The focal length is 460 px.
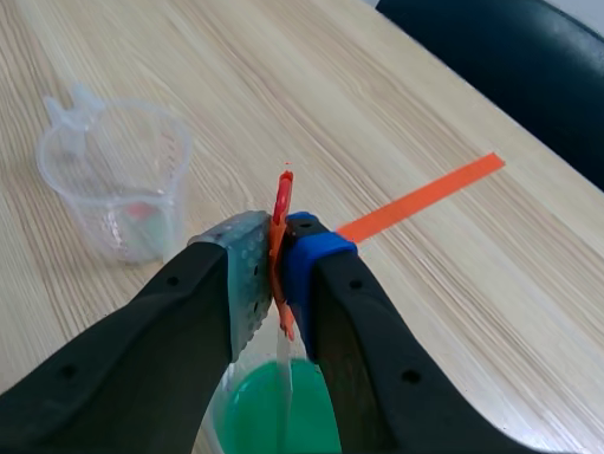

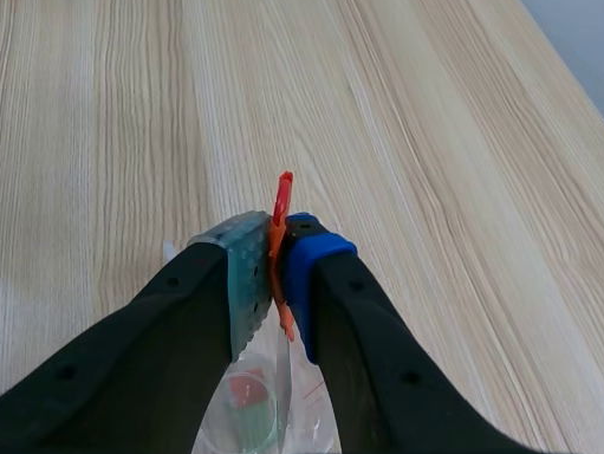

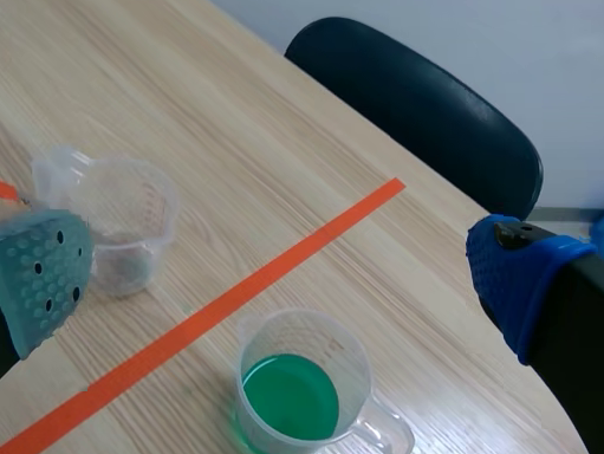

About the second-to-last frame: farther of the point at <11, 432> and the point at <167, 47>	the point at <167, 47>
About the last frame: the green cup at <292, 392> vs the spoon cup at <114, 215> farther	the spoon cup
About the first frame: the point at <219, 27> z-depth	53 cm
